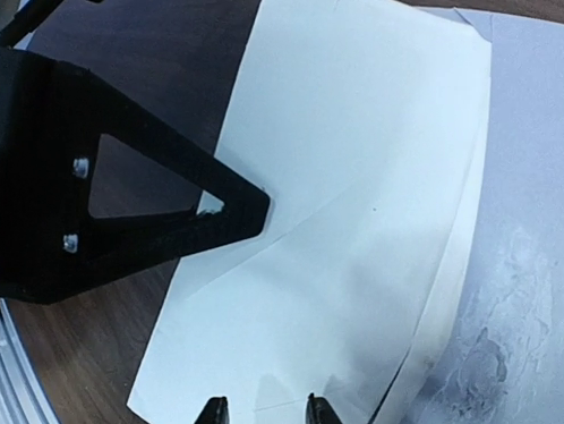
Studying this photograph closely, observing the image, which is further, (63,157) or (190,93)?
(190,93)

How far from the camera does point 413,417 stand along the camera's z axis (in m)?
0.101

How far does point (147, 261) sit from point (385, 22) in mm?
123

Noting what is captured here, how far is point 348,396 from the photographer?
0.368ft

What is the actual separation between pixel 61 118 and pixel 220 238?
0.210ft

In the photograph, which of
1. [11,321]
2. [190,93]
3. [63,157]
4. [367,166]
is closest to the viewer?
[63,157]

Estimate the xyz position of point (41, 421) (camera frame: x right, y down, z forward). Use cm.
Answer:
(-16.4, 14.6, 20.2)

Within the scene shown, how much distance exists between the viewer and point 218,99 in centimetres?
17.2

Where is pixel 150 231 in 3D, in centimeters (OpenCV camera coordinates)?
(-4.1, 0.6, 11.4)

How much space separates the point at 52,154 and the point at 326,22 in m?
0.121

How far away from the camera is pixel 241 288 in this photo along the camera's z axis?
0.142 meters

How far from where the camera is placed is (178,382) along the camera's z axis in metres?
0.147

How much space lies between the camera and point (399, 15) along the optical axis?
132 mm

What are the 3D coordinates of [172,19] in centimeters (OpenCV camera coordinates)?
(-6.6, -11.8, 21.0)

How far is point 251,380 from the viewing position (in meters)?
0.130

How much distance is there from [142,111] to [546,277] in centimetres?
12.2

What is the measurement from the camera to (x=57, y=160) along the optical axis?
8.3 centimetres

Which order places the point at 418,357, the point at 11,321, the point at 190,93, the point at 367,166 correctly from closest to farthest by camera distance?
the point at 418,357, the point at 367,166, the point at 190,93, the point at 11,321

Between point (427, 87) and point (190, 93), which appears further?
point (190, 93)

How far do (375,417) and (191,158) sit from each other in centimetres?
9.7

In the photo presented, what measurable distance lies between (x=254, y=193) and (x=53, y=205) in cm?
6.4

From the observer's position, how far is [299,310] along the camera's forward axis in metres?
0.128

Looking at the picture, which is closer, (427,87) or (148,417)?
(427,87)
